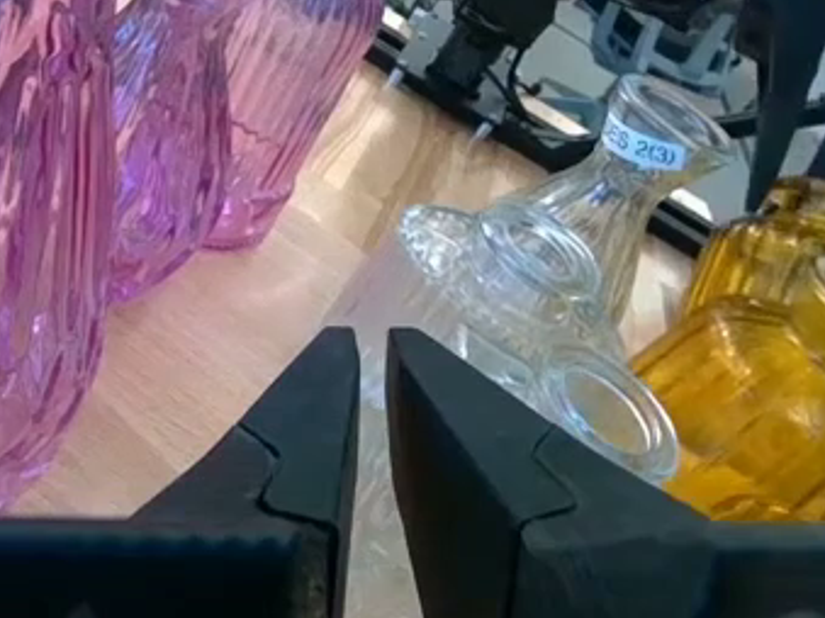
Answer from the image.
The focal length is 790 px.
(1) How far forward must the end effector still travel before its fingertips draw level with the pink vases located at [10, 169] (inches)? Roughly is fine. Use a full sentence.
Solution: To be level with the pink vases located at [10, 169], the gripper must still advance 1 inch.
(2) how much to nudge the hand left or right for the pink vases located at [10, 169]
(Unit: inches) Roughly is fine. Use a full sentence.
Solution: The off-center distance of the pink vases located at [10, 169] from the gripper centerline is 2 inches to the left.
(3) Up or down relative to the camera picture to get the arm pointing at the pink vases located at [10, 169]? Use a full sentence.
Solution: In the gripper's camera frame, the direction toward the pink vases located at [10, 169] is up.
